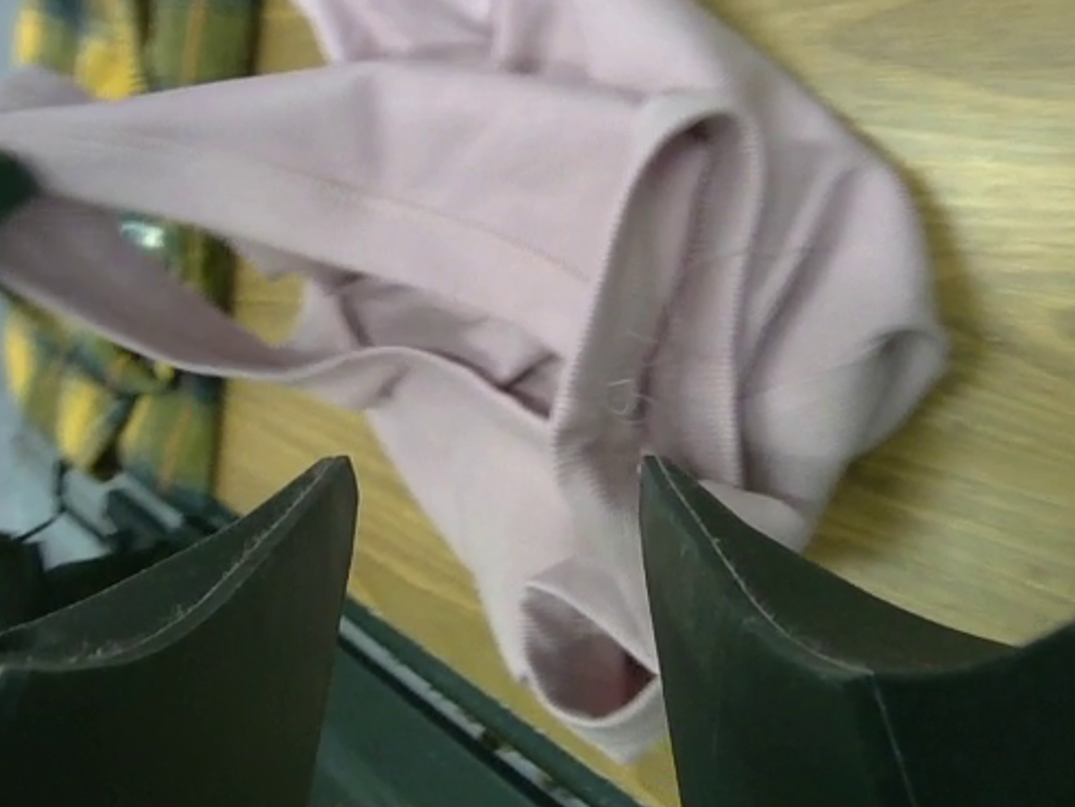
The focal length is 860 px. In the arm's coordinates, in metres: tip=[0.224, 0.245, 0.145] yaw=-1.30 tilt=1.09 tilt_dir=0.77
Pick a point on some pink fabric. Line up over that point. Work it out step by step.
Pink fabric: pixel (720, 230)
Spot straight below the gripper: (736, 448)
Error right in the image ≈ -0.006 m
Error up in the image ≈ 0.054 m
Image right, in the arm's axes = (cos(yaw), sin(yaw)) = (cos(-1.30), sin(-1.30)) = (0.267, -0.964)
Image up, in the arm's axes = (-sin(yaw), cos(yaw)) = (0.964, 0.267)
Move = error right × image right + error up × image up = -0.006 × (0.267, -0.964) + 0.054 × (0.964, 0.267) = (0.050, 0.020) m
Goal = tip + move = (0.224, 0.245) + (0.050, 0.020) = (0.274, 0.265) m
Distance to move = √(0.050² + 0.020²) = 0.054 m
Lined up already (within 0.02 m)? 0.054 ≥ 0.02, so no
